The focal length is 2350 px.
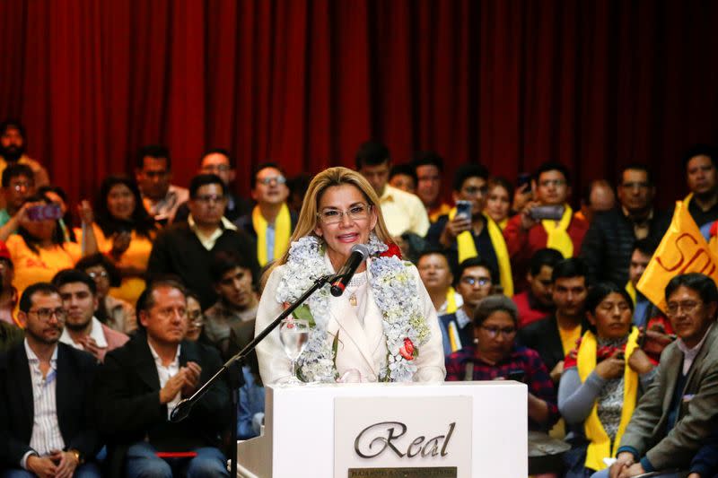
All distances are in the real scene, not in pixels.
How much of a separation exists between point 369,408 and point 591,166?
14117 mm

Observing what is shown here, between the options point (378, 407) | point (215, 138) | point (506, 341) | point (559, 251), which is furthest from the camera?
point (215, 138)

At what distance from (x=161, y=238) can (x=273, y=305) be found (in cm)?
685

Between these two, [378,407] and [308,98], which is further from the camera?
[308,98]

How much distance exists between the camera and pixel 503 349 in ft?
39.5

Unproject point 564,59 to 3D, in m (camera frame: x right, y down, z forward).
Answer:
(1.76, -1.53, 20.11)

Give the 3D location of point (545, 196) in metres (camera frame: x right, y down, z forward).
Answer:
(1.25, -0.28, 15.80)

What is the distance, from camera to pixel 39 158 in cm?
1898

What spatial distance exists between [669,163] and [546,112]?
1139mm

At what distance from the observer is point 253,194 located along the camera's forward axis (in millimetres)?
16625

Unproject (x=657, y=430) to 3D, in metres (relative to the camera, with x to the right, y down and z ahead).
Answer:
(1.35, 0.86, 10.61)

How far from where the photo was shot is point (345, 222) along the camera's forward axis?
7.92 metres

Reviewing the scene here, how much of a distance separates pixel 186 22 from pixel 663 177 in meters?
4.33

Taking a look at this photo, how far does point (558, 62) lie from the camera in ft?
66.5

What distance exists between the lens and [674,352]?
1076cm

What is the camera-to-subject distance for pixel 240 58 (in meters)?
19.5

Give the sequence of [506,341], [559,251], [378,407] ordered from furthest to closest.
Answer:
[559,251], [506,341], [378,407]

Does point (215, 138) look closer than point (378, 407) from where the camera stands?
No

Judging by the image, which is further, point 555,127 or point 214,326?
point 555,127

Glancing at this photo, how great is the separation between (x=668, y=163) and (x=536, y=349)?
740 cm

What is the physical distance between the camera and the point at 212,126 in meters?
19.5

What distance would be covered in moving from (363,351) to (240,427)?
13.7ft

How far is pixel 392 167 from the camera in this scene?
17.5 metres
